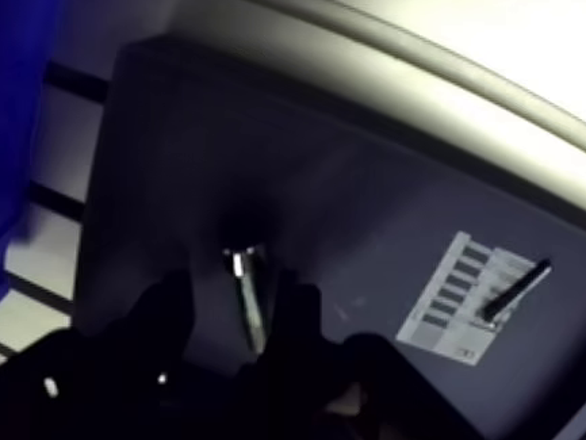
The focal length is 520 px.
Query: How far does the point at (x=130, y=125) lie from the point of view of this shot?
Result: 16.0 cm.
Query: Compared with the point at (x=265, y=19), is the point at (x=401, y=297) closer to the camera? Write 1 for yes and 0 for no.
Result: 0
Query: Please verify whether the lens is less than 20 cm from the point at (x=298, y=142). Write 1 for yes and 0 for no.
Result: 1
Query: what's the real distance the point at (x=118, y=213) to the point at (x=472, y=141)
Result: 12.3 cm.
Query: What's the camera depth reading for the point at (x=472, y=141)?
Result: 16.2 cm.
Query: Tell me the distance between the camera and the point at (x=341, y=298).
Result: 18.5 cm.
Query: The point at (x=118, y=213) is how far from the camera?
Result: 17.6 cm.
